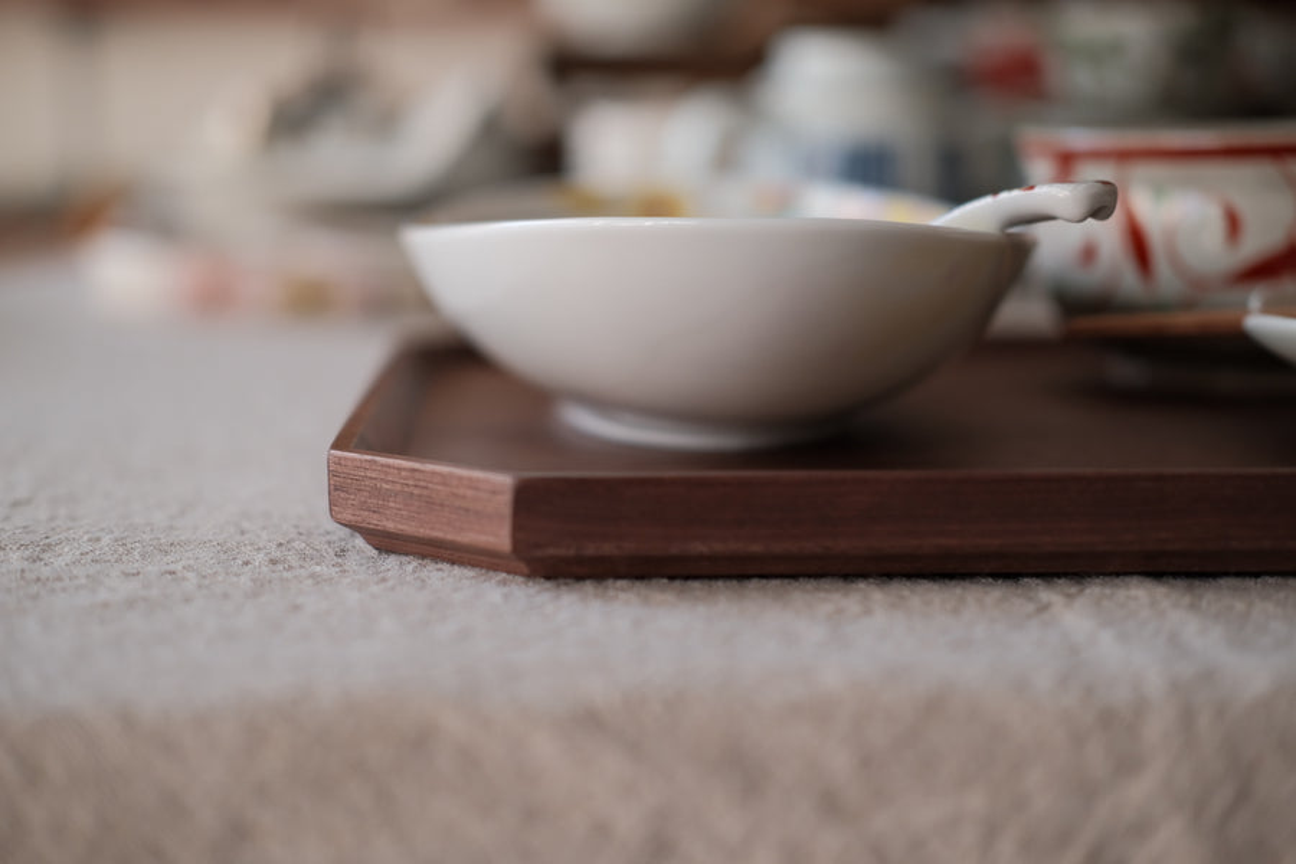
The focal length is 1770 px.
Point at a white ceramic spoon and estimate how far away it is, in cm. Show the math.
Location: (1034, 206)
Opposite edges: (932, 221), (1115, 195)
Size in pixels = √((1115 - 932)² + (221 - 195)²) = 185 px
Actual size ≈ 4.1 cm
Depth = focal length × actual size / size in pixels = 1770 × 4.1 / 185 = 39.2 cm
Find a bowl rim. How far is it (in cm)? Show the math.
Location: (707, 225)
Opposite edges: (405, 225), (1031, 238)
Size in pixels = √((1031 - 405)² + (238 - 225)²) = 626 px
Actual size ≈ 13.5 cm
Depth = focal length × actual size / size in pixels = 1770 × 13.5 / 626 = 38.2 cm
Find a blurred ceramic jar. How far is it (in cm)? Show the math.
Location: (847, 113)
Opposite edges: (753, 88), (945, 138)
Size in pixels = √((945 - 753)² + (138 - 88)²) = 198 px
Actual size ≈ 9.8 cm
Depth = focal length × actual size / size in pixels = 1770 × 9.8 / 198 = 87.6 cm
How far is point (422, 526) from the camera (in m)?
0.381
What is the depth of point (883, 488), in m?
0.372
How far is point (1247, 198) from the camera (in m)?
0.502
